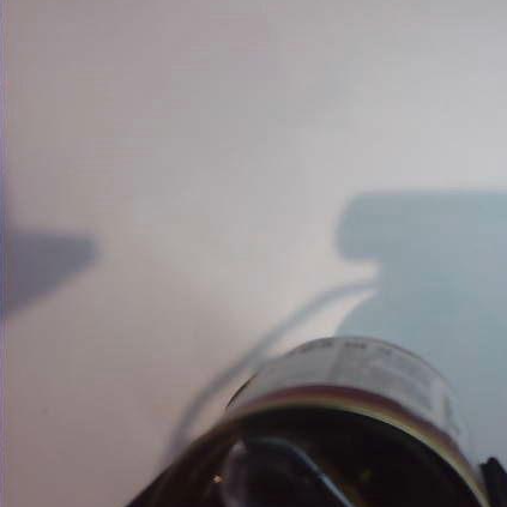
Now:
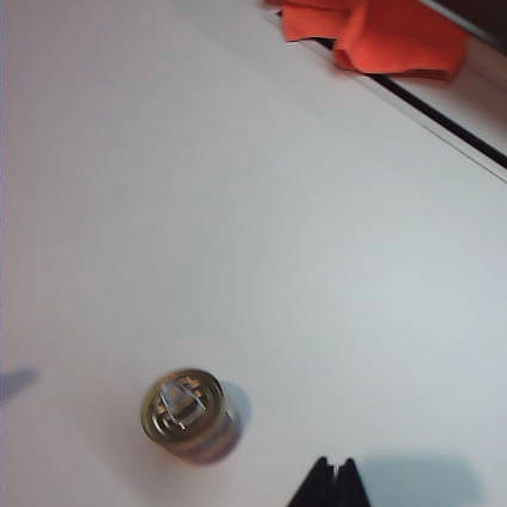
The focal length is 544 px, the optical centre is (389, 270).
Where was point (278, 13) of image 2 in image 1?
out of view
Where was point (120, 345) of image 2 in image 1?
[113, 220]
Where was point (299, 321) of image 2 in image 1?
[486, 189]
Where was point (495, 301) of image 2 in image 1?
out of view
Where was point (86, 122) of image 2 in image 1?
out of view
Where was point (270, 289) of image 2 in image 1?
[420, 107]
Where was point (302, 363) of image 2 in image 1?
[494, 289]
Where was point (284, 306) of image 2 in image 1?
[453, 149]
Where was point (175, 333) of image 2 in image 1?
[221, 201]
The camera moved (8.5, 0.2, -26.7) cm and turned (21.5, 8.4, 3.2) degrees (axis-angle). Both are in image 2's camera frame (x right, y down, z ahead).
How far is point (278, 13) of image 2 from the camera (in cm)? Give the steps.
Same point in image 1: out of view, so can't triangulate
Depth: about 66.5 cm
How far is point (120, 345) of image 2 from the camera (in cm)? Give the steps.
Same point in image 1: (113, 220)
Lens distortion: small
With the camera's turn undone = (113, 220) rotated by (-21.5, -8.4, -3.2) degrees = (-9, 455)
Disparity in x = -9 - 120 = -129 px
Pixels from centre = -9 - 389 = -398 px
Depth = (focal length * move right - pixels from centre * move ahead) / disparity = (544 * 8.5 - (-398) * (-26.7)) / (-129) = (4624 - 10626.6) / (-129) = -6002.6 / (-129) = 46.5 cm
